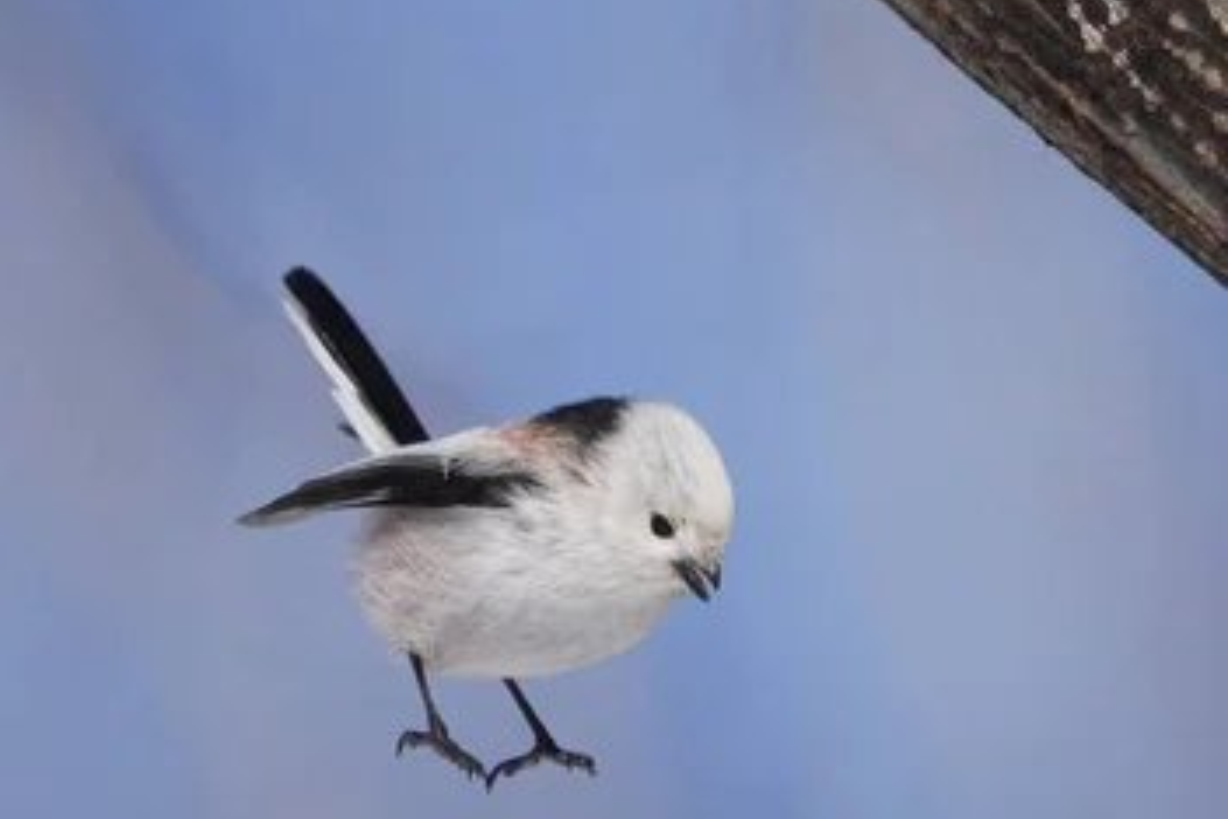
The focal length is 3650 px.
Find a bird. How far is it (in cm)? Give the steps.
Position in the image: (505, 533)
Edges: (288, 309), (708, 596)
Span in pixels = √((708 - 288)² + (596 - 309)²) = 509 px
True span ≈ 9.3 cm
Depth = focal length × true span / span in pixels = 3650 × 9.3 / 509 = 66.7 cm
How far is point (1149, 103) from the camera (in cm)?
61.1
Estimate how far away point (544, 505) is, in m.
0.664
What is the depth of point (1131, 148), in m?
0.621
